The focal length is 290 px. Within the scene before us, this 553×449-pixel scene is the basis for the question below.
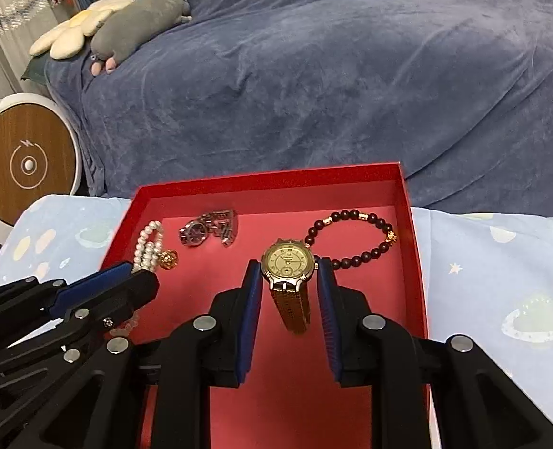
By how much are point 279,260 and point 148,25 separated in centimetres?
108.6

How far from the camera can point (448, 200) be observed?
61.8cm

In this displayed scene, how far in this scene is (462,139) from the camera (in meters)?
0.53

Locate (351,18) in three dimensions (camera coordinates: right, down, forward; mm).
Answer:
(168, -463, 530)

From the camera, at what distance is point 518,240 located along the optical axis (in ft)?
0.58

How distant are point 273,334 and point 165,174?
2.790 feet

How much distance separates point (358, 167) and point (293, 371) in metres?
0.15

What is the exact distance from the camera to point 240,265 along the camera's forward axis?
24.4 cm

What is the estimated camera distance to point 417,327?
146 mm

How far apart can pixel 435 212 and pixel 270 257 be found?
166mm

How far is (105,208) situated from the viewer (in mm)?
345

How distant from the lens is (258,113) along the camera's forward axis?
68.4cm

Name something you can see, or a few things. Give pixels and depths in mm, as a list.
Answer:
- red tray (413,254): 165 mm
- gold watch (289,261): 125 mm

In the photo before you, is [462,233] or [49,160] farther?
[49,160]

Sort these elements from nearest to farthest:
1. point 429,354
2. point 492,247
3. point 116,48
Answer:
point 429,354 < point 492,247 < point 116,48

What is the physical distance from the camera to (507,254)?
0.573 ft

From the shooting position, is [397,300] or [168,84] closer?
[397,300]

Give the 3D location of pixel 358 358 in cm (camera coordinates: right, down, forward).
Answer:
(2.2, 3.8, 7.3)
